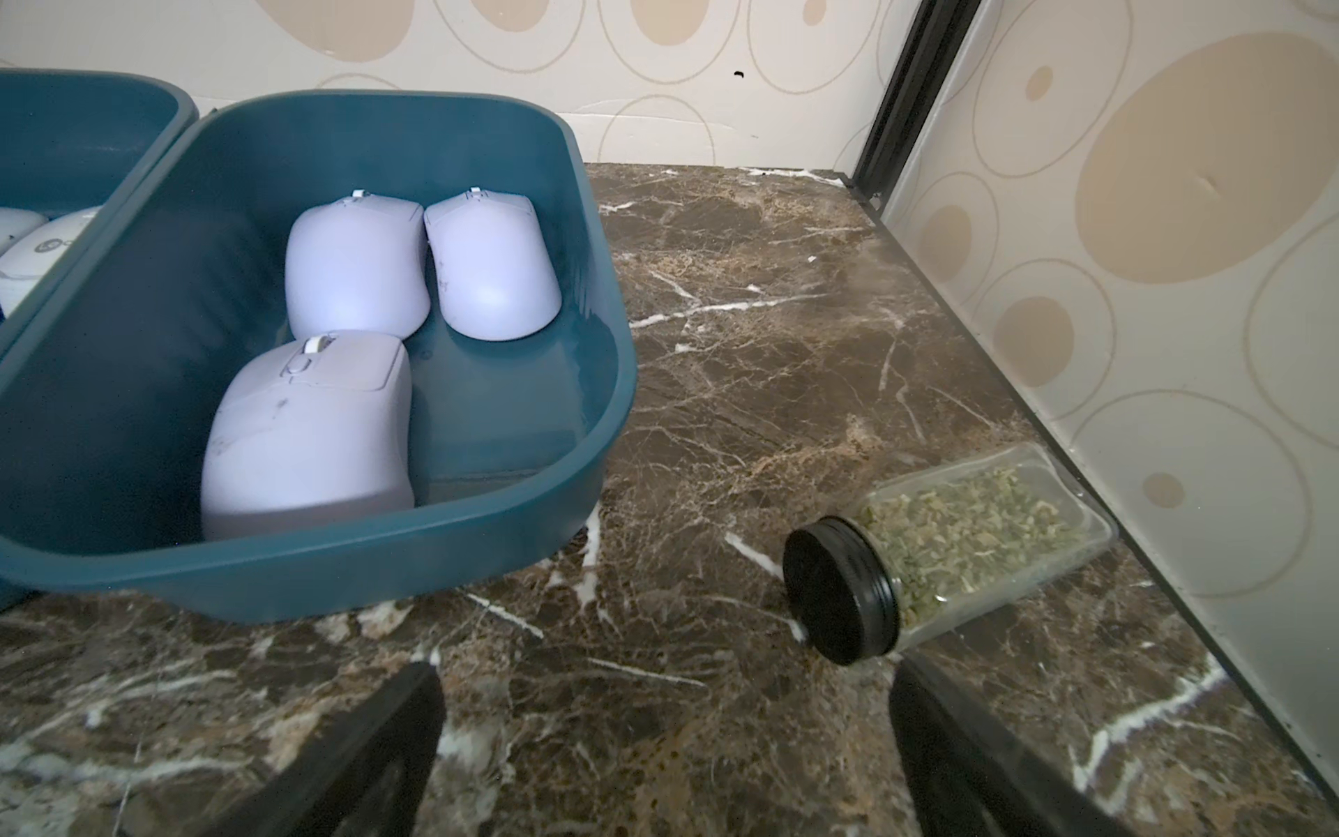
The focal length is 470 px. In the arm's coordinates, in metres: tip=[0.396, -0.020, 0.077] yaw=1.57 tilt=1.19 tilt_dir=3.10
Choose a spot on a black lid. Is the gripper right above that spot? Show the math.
Black lid: at (839, 588)
Where the gripper would land: (648, 745)
Gap right in the image ≈ 0.055 m
Gap up in the image ≈ 0.034 m
Image right, in the arm's axes = (cos(yaw), sin(yaw)) = (cos(1.57), sin(1.57)) = (0.001, 1.000)
Image up, in the arm's axes = (-sin(yaw), cos(yaw)) = (-1.000, 0.001)
Move = gap right × image right + gap up × image up = 0.055 × (0.001, 1.000) + 0.034 × (-1.000, 0.001) = (-0.034, 0.055) m
New position = tip + move = (0.396, -0.020) + (-0.034, 0.055) = (0.362, 0.035) m
Distance to move = √((-0.034)² + 0.055²) = 0.065 m
Lined up (within 0.02 m)? 0.065 ≥ 0.02, so no
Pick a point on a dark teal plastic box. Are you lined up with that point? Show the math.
Dark teal plastic box: at (127, 356)
Where the gripper would land: (648, 745)
Gap right in the image ≈ -0.169 m
Gap up in the image ≈ 0.084 m
Image right, in the arm's axes = (cos(yaw), sin(yaw)) = (cos(1.57), sin(1.57)) = (0.001, 1.000)
Image up, in the arm's axes = (-sin(yaw), cos(yaw)) = (-1.000, 0.001)
Move = gap right × image right + gap up × image up = -0.169 × (0.001, 1.000) + 0.084 × (-1.000, 0.001) = (-0.084, -0.169) m
New position = tip + move = (0.396, -0.020) + (-0.084, -0.169) = (0.312, -0.189) m
Distance to move = √((-0.084)² + (-0.169)²) = 0.189 m
Lined up (within 0.02 m)? 0.189 ≥ 0.02, so no
